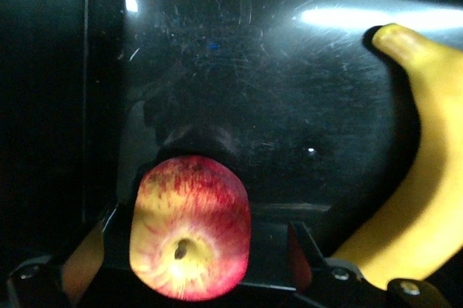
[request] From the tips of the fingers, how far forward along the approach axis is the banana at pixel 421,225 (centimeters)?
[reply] Approximately 1.2 cm.
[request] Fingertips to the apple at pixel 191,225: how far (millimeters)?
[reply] Approximately 20 mm.
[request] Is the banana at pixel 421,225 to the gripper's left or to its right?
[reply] Right.
